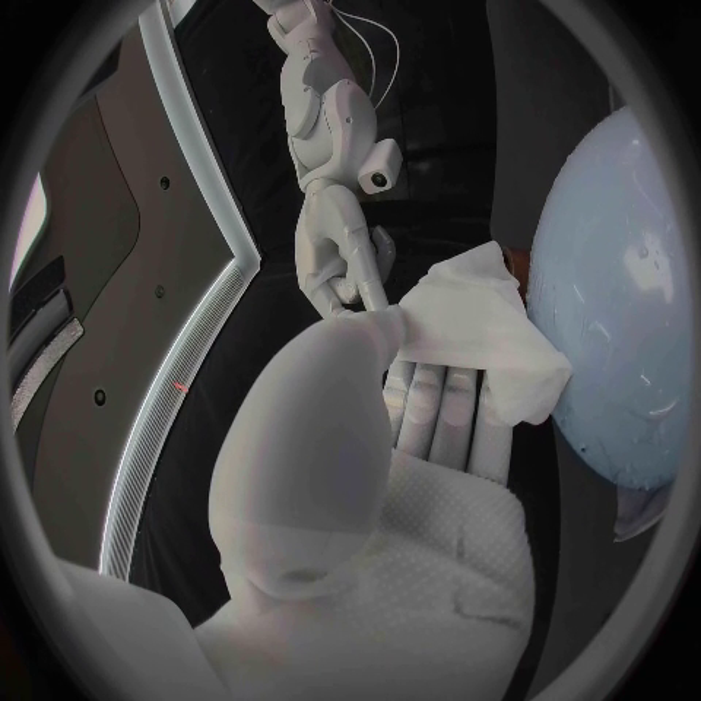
The point at (257, 200) — depth? A rough figure will do. Say it as you would aloud.
=> One thousand one hundred forty-nine millimetres
Looking at this photo, what's the depth of the point at (224, 205)? A rough figure will do. Say it as you would aloud.
=> One thousand ninety-seven millimetres
Distance from the point at (187, 276) to the point at (181, 301)? A rough figure will do. Say it as you would aloud.
=> One hundred thirty-five millimetres
Looking at this photo, is the point at (254, 228) or the point at (197, 314) farther from where the picture was taken?
=> The point at (254, 228)
How far is the point at (181, 301) from where the picture was taken? A rough figure will do. Say it as you would aloud.
=> Nine hundred ninety-five millimetres
At what distance from the camera does the point at (187, 276) appear? A rough figure will do. Say it as you would aloud.
=> Nine hundred ninety-six millimetres
